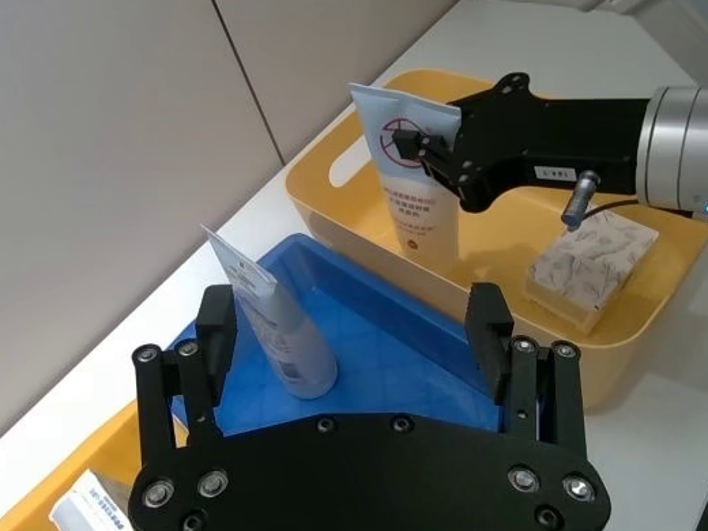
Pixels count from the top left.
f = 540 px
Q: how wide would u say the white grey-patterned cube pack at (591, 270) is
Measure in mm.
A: 62 millimeters
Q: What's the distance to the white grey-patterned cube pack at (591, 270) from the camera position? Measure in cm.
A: Estimated at 42.2 centimeters.
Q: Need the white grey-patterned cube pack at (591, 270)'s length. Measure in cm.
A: Roughly 9.9 centimeters.
